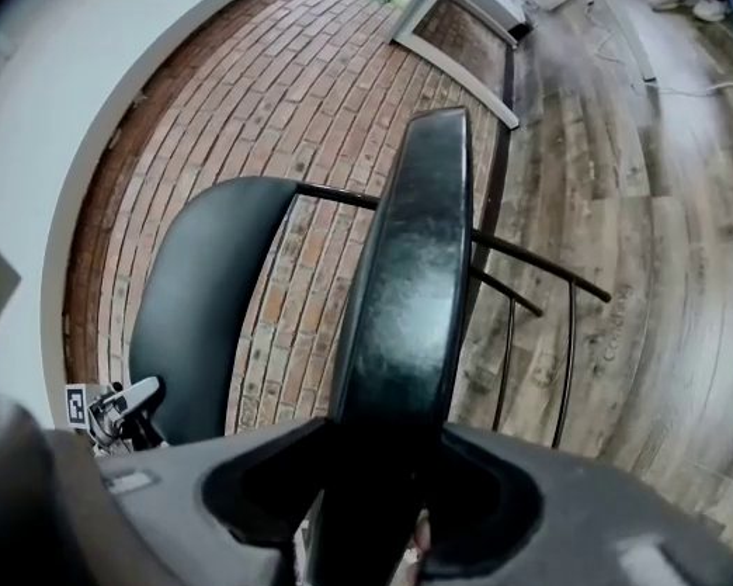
How long would a straight line from pixel (357, 378) to pixel (236, 215) be? Give it in mm. 302 mm.
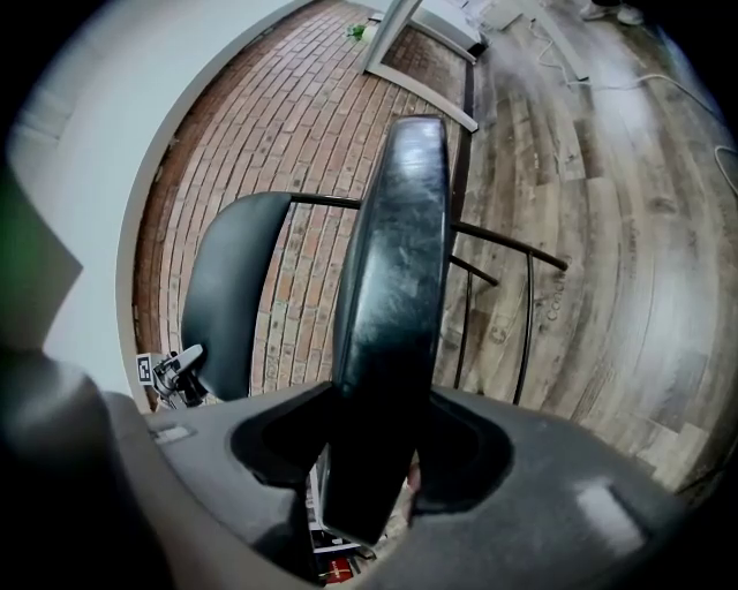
How long would a straight line from pixel (476, 179) to pixel (260, 322) be? Give it in mm. 1226 mm.
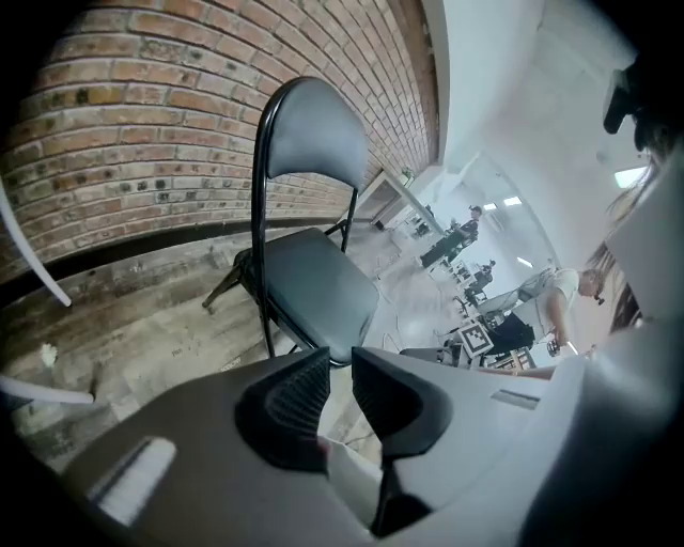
How long would a straight line from pixel (215, 233) to pixel (231, 256) be? Give it in mm. 154 mm.
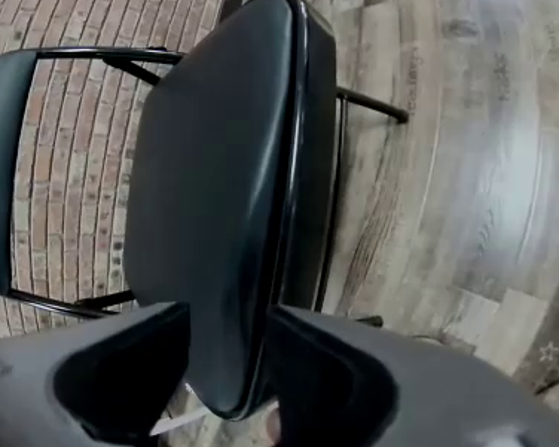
How long would a straight line from pixel (37, 126) to pixel (387, 74) be? Give it in mm. 976 mm.
